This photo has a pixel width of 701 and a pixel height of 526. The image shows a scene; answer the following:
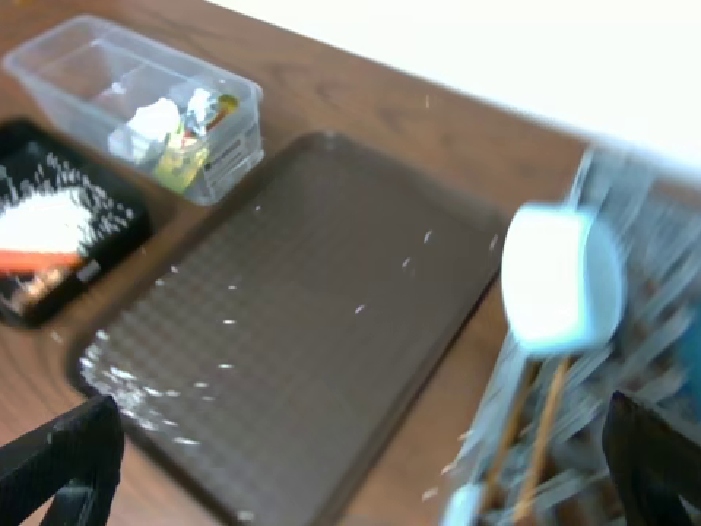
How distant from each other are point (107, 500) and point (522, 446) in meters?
0.366

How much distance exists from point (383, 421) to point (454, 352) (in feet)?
0.317

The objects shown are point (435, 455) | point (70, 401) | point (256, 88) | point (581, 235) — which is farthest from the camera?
point (256, 88)

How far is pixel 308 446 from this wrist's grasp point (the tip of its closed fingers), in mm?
334

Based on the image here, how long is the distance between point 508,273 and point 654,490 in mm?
254

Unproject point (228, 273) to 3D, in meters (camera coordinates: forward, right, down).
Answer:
(0.506, -0.128, 0.012)

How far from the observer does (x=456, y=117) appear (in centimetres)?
64.6

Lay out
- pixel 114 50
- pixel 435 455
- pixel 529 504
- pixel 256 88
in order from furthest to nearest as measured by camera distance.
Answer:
pixel 114 50
pixel 256 88
pixel 435 455
pixel 529 504

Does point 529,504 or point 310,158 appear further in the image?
point 310,158

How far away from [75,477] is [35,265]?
0.504 meters

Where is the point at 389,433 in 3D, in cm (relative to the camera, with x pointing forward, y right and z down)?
(40.5, 3.3, 14.5)

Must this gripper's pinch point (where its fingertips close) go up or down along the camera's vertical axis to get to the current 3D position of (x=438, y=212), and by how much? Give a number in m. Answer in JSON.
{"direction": "up", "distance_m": 0.093}

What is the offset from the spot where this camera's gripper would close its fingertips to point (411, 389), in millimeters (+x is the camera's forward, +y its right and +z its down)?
(334, 53, 80)

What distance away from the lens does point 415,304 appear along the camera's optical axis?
0.479 meters

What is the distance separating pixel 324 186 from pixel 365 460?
0.318 m

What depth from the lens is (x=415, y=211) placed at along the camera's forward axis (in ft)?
1.801

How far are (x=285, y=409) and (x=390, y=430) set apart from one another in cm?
9.4

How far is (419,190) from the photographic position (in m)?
0.567

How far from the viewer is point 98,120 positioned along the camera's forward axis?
20.73 inches

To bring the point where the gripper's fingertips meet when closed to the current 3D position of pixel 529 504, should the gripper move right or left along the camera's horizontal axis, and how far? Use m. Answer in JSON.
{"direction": "right", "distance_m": 0.136}

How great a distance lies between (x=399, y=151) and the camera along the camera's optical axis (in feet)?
2.006

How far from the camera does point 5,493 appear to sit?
0.066 metres

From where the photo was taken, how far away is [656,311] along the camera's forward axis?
1.433 feet

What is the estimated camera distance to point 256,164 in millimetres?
589

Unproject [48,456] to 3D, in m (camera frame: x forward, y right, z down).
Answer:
(0.074, -0.047, 0.030)

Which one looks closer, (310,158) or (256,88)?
(256,88)

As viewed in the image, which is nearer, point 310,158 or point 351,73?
point 310,158
